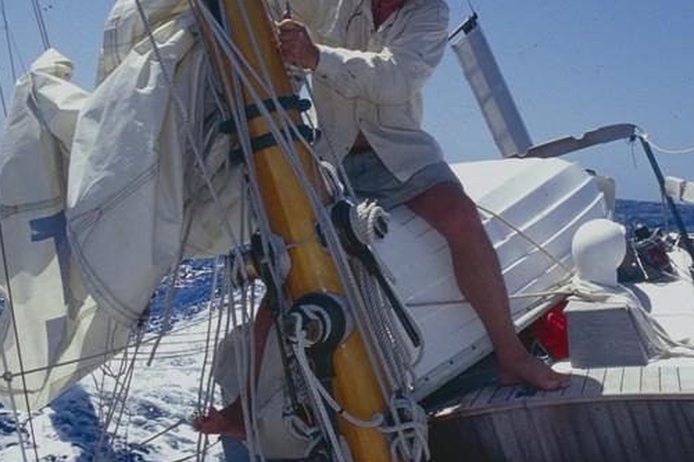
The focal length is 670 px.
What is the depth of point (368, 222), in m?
2.50
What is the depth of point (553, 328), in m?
3.71
